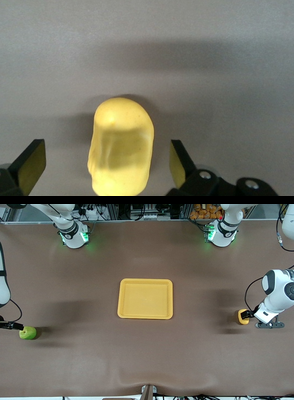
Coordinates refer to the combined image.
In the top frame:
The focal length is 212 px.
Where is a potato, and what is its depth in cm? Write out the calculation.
Position in the image: (120, 148)
Edges: (91, 145), (151, 154)
Apparent size = √((151 − 91)² + (154 − 145)²) = 61 px
Real size ≈ 5.1 cm
Depth = focal length × real size / apparent size = 212 × 5.1 / 61 = 17.7 cm
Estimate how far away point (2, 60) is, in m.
0.207
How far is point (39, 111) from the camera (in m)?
0.211
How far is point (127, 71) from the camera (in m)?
0.202
